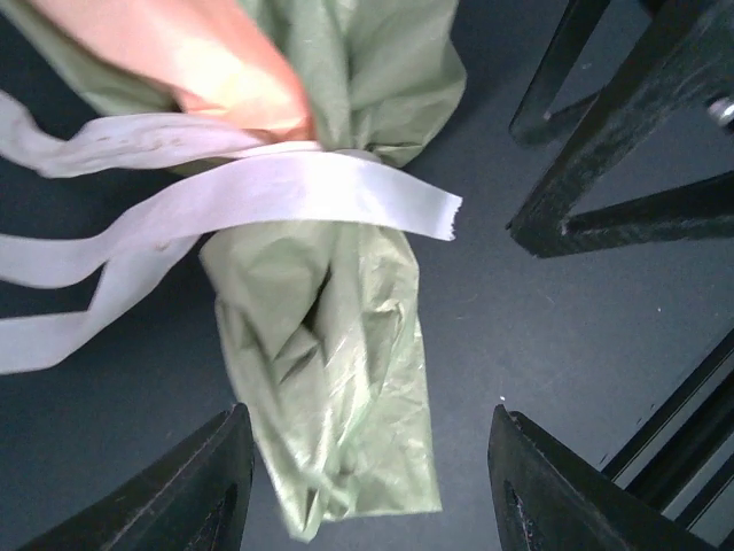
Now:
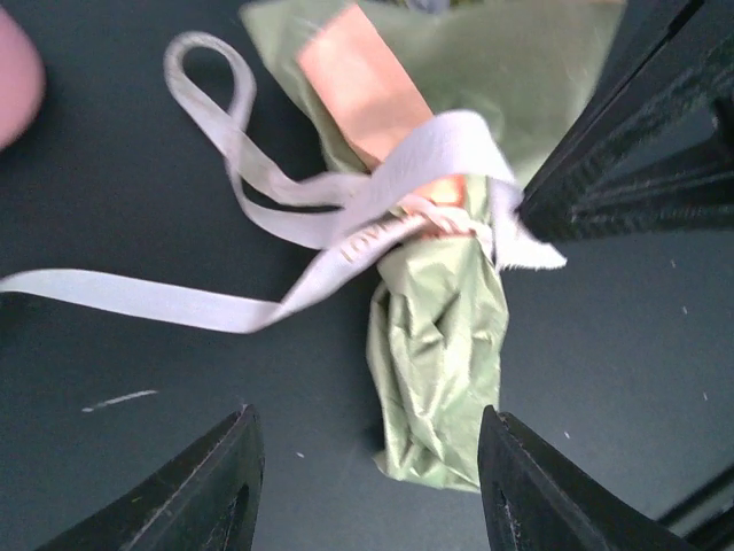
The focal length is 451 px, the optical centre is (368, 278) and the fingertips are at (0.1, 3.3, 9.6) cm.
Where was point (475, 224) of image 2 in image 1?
[334, 160]
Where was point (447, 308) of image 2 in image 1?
[319, 295]
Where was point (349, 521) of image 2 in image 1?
out of view
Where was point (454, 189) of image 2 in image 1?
[296, 104]
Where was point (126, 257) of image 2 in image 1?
out of view
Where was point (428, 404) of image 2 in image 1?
[316, 448]
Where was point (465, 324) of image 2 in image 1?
[348, 314]
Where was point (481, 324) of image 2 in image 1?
[382, 291]
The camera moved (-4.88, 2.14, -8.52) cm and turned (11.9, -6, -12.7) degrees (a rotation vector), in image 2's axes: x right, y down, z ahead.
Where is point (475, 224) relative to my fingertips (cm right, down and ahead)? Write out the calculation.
In image 1: (334, 160)
Lens distortion: small
Corrected for the turn = (334, 160) rotated by (-11.9, 6, 12.7) degrees = (397, 256)
Shift in x = 397 - 475 = -78 px
Pixels from centre = 397 - 368 = 29 px
Depth = (focal length · move right - pixels from centre · move ahead) / shift = (451 · (-4.88) - 29 · (-8.52)) / (-78) = (-2200.88 - (-247.08)) / (-78) = -1953.8 / (-78) = 25.0 cm
Right of the camera = (x - centre x) · depth / focal length = (475 - 368) · 25.0 / 451 = 5.9 cm
Down from the camera = (y - centre y) · depth / focal length = (224 - 278) · 25.0 / 451 = -3.0 cm
From the fingertips = (right, down, depth) - fingertips = (5.9, -3.0, 25.0) - (0.1, 3.3, 9.6) = (5.8, -6.3, 15.4) cm
Between the fingers? no
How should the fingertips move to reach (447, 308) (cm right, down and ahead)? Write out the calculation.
In image 1: (319, 295)
Lens distortion: small
Corrected for the turn = (319, 295) rotated by (-11.9, 6, 12.7) degrees = (352, 383)
Shift in x = 352 - 447 = -95 px
Pixels from centre = 352 - 368 = -16 px
Depth = (focal length · move right - pixels from centre · move ahead) / shift = (451 · (-4.88) - (-16) · (-8.52)) / (-95) = (-2200.88 - 136.32) / (-95) = -2337.2 / (-95) = 24.6 cm
Right of the camera = (x - centre x) · depth / focal length = (447 - 368) · 24.6 / 451 = 4.3 cm
Down from the camera = (y - centre y) · depth / focal length = (308 - 278) · 24.6 / 451 = 1.6 cm
From the fingertips = (right, down, depth) - fingertips = (4.3, 1.6, 24.6) - (0.1, 3.3, 9.6) = (4.2, -1.7, 15.0) cm
Between the fingers? no
